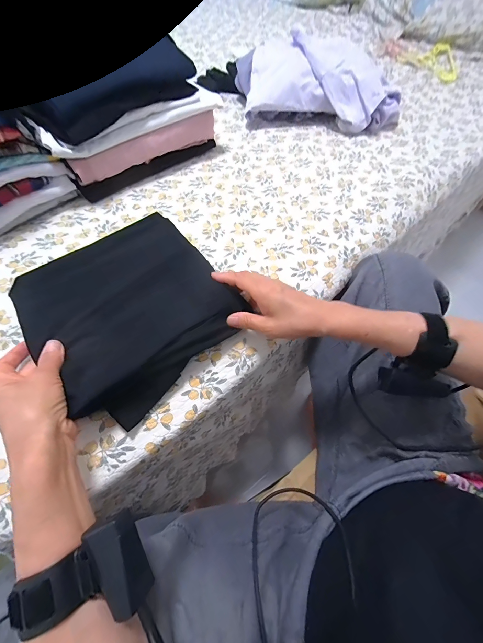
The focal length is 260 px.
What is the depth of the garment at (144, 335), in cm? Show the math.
Edge pixels: (66, 403), (212, 266)
Physical size: about 25.9 cm
Size in pixels = sqrt((212 - 66)^2 + (403 - 266)^2) = 200 px
Distance from the camera = focal length * physical size / size in pixels = 260 * 25.9 / 200 = 33.7 cm
